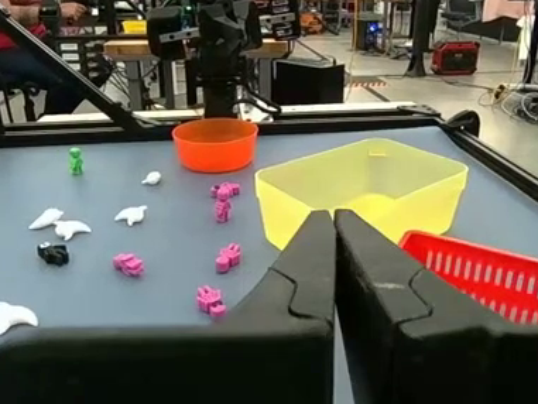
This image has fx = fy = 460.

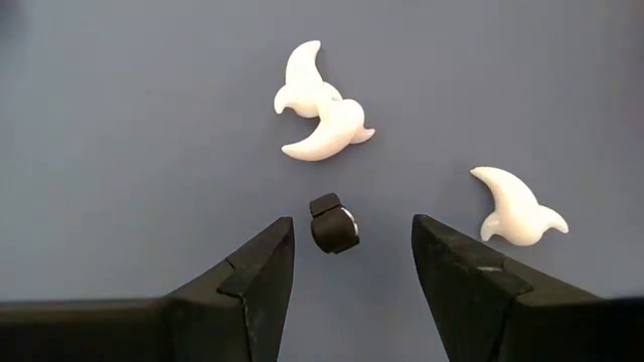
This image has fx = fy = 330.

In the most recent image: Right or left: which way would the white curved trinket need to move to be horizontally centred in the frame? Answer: left
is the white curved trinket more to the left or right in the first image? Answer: left
